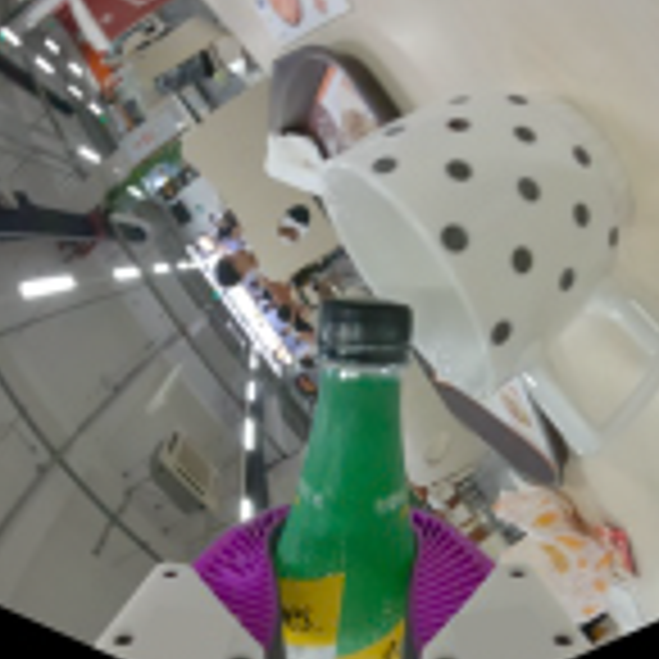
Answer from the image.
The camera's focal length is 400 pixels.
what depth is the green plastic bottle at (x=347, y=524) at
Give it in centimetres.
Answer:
9.6 centimetres
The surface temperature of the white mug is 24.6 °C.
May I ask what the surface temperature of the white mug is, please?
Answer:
24.6 °C
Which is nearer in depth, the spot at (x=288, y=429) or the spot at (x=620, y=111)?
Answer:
The spot at (x=620, y=111)
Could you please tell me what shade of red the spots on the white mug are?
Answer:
They're not red; the spots are black.
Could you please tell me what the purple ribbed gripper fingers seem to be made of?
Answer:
They seem to be made of a flexible plastic or rubber.
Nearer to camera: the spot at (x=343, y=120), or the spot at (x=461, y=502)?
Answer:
The spot at (x=343, y=120)
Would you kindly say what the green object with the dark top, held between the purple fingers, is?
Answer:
It is a bottle with a screw cap.
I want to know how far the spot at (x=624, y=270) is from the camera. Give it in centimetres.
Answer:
12.1 centimetres
